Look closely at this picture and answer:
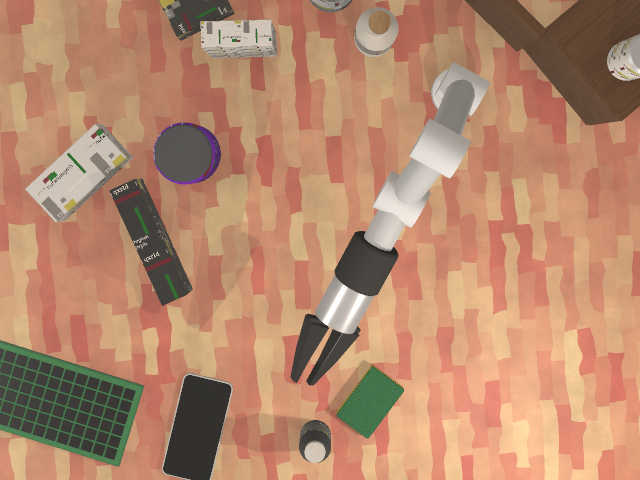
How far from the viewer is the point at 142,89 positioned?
213.8 cm

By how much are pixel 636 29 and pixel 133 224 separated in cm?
76.0

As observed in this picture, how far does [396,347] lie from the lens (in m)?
2.158

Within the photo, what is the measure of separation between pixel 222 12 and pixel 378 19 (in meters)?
0.281

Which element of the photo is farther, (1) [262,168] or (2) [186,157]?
(1) [262,168]

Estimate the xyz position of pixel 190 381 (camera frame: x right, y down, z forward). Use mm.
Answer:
(-198, 216, 2154)

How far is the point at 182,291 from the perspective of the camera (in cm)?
205.8

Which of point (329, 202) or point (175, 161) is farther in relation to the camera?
point (329, 202)

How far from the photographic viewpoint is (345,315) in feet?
6.351

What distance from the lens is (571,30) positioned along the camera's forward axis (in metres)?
1.894

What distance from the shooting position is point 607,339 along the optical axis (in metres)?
2.156

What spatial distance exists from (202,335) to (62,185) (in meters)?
0.313

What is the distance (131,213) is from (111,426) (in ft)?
1.115

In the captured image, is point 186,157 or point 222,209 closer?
point 186,157

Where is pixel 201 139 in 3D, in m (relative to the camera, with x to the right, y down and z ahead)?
(-0.168, -0.143, 2.005)

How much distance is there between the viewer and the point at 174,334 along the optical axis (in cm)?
215.8

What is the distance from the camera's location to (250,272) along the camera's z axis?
2.152 metres

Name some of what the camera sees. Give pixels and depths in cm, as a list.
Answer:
- box [79, 173]: 206.8 cm
- jar [186, 153]: 200.6 cm
